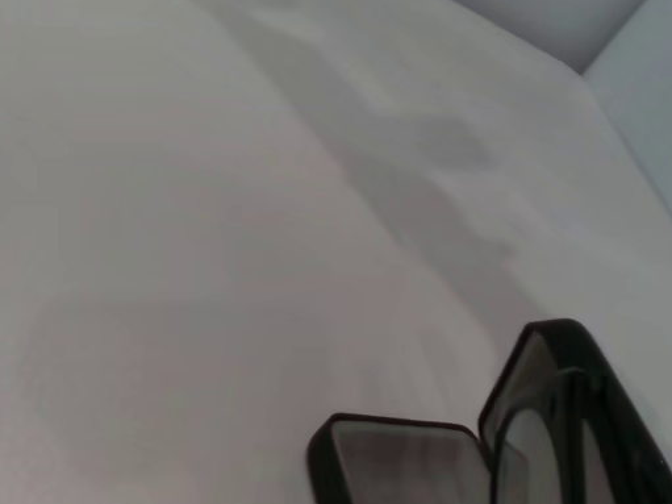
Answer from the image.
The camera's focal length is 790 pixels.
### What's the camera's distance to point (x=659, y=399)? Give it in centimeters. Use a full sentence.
Point (x=659, y=399) lies at roughly 41.8 cm from the camera.

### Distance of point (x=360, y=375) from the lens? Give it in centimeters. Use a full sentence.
Point (x=360, y=375) lies at roughly 30.9 cm from the camera.

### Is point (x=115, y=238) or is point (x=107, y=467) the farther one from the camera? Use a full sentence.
Ranking point (x=115, y=238) and point (x=107, y=467) by depth, the farther comes out as point (x=115, y=238).

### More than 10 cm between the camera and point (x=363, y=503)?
Yes.

